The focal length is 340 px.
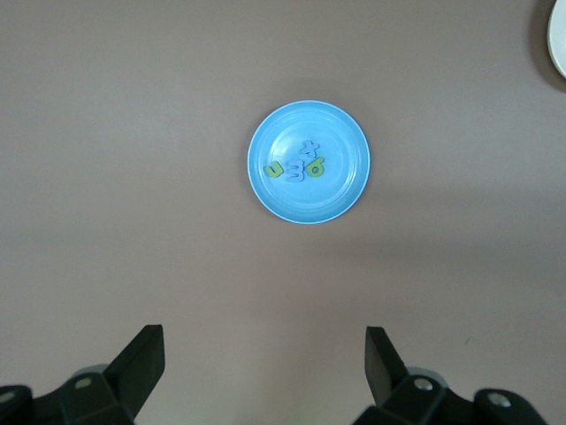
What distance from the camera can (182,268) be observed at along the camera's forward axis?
621 millimetres

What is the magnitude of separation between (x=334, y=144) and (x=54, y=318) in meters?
0.610

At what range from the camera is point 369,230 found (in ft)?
1.982

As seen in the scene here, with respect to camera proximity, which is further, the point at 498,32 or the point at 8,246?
the point at 8,246

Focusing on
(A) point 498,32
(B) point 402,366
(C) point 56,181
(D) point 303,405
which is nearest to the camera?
(B) point 402,366

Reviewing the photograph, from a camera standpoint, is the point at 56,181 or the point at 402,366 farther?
the point at 56,181

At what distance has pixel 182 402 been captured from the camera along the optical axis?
0.674 meters

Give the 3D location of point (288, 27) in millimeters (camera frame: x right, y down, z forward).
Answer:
(5, -302, 546)

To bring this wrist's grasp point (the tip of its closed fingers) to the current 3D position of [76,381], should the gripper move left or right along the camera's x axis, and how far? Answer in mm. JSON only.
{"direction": "left", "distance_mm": 54}

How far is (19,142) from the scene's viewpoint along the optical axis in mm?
583

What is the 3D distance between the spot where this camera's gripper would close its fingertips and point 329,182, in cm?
44.2

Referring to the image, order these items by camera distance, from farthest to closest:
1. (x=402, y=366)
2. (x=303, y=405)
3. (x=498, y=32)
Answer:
(x=303, y=405) > (x=498, y=32) > (x=402, y=366)

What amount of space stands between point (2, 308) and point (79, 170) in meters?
0.311

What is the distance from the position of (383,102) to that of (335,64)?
100 millimetres

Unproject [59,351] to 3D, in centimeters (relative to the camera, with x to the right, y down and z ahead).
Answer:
(-43.6, 26.0, 65.5)

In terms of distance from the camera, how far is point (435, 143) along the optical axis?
1.890 ft

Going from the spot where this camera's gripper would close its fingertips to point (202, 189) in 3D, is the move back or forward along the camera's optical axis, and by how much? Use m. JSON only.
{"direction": "forward", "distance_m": 0.430}

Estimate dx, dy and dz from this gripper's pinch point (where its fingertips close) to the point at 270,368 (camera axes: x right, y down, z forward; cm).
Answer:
(-2.0, 23.0, 49.2)

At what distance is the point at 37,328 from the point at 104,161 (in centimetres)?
35.3

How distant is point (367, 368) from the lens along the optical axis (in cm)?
14.7

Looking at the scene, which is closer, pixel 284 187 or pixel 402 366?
pixel 402 366

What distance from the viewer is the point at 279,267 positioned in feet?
2.029

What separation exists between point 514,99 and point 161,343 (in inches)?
25.42

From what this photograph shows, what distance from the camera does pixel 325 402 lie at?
66.8 cm

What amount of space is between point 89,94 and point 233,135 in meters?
0.248

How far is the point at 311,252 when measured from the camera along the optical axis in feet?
2.011

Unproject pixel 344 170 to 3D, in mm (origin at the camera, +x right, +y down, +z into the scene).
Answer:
(98, -77, 576)
